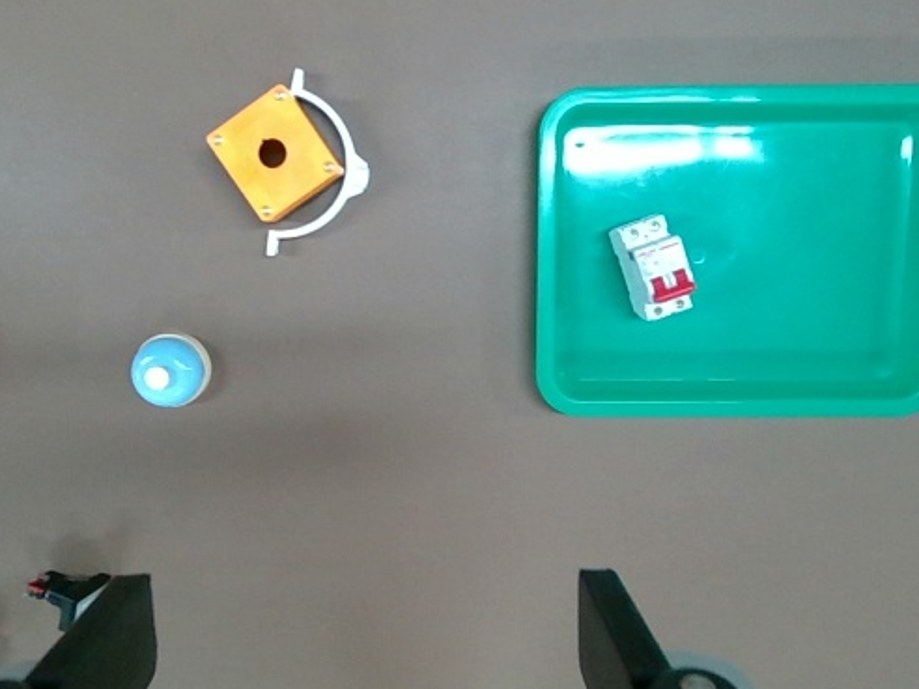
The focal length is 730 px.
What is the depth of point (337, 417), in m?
0.632
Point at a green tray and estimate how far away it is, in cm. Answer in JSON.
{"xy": [746, 400], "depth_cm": 59.0}
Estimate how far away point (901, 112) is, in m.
0.565
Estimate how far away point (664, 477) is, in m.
0.628
